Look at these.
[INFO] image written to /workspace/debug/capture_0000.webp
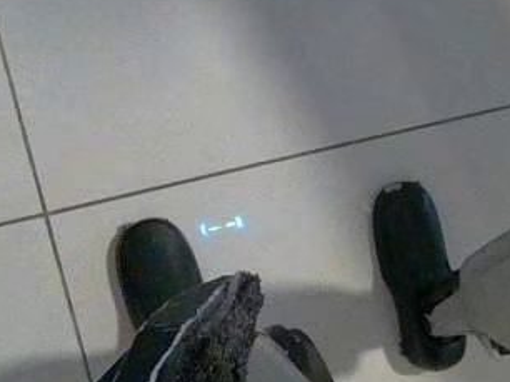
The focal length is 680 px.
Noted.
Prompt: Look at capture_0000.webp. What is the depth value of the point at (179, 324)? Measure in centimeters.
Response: Close to 9.2 cm.

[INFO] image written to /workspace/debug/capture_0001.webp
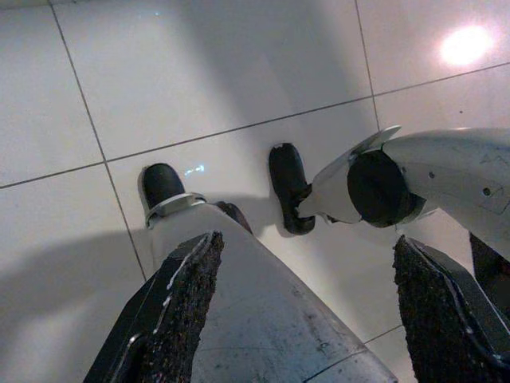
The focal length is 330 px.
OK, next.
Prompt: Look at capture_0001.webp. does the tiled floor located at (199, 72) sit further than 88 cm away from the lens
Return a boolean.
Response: false

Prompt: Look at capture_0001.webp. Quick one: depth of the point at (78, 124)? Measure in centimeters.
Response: 54.6 cm from the camera.

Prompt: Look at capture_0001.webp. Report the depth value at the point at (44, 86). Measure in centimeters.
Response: Depth: 52.6 cm.

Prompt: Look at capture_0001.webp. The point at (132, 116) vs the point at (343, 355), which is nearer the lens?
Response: The point at (343, 355) sits closer.

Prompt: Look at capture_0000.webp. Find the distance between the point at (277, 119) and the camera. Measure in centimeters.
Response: The depth is 65.6 cm.

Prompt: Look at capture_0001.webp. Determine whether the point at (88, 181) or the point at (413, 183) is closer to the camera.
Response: The closer one is the point at (413, 183).

